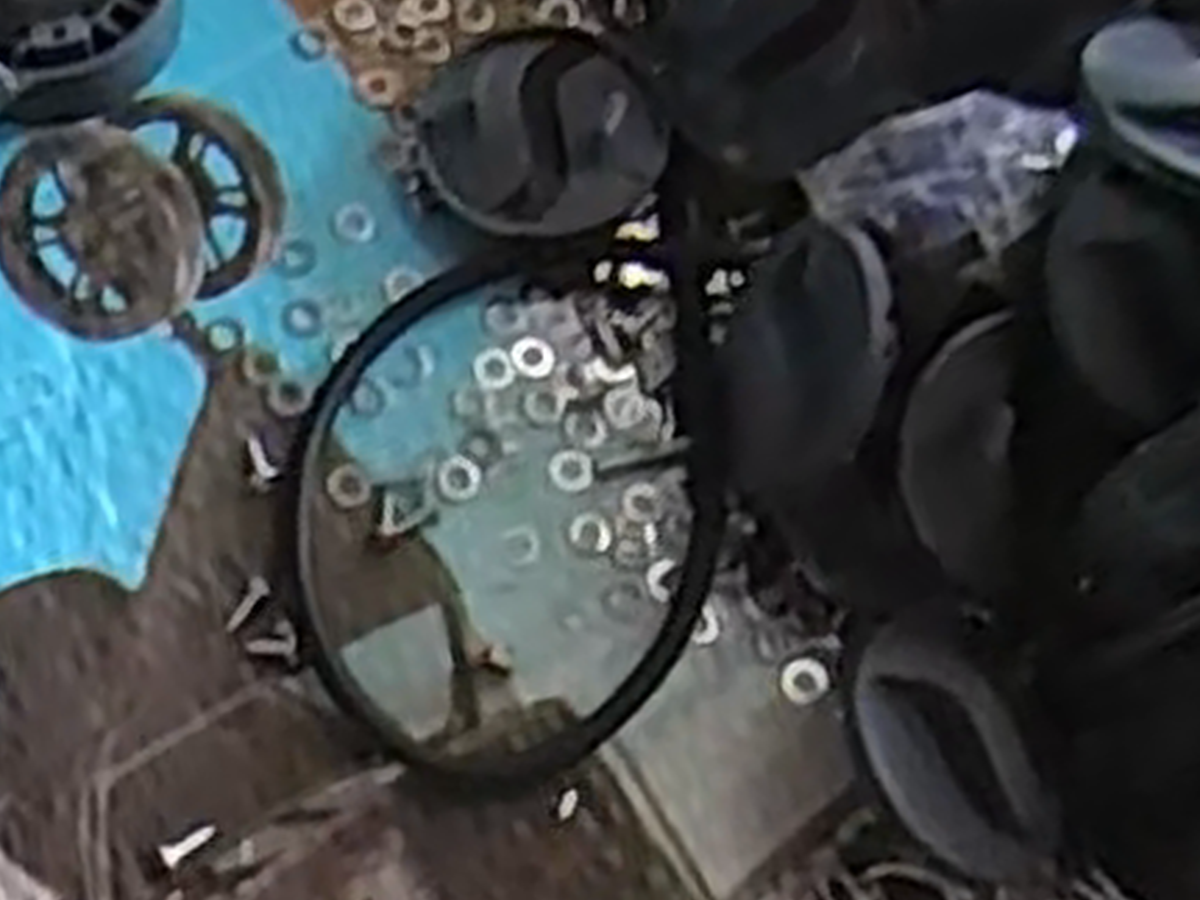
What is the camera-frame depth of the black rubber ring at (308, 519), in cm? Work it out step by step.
Opposite edges: (506, 251), (506, 793)
True size across the line of sight ~ 12.0 cm
Size in the image = 793 - 251 = 542 px
Focal length ~ 2060 px
Depth = focal length * true size / size in the image = 2060 * 12.0 / 542 = 45.6 cm
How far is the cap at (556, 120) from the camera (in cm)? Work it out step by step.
Opposite edges: (413, 133), (669, 133)
True size across the line of sight ~ 6.0 cm
Size in the image = 669 - 413 = 256 px
Depth = focal length * true size / size in the image = 2060 * 6.0 / 256 = 48.3 cm
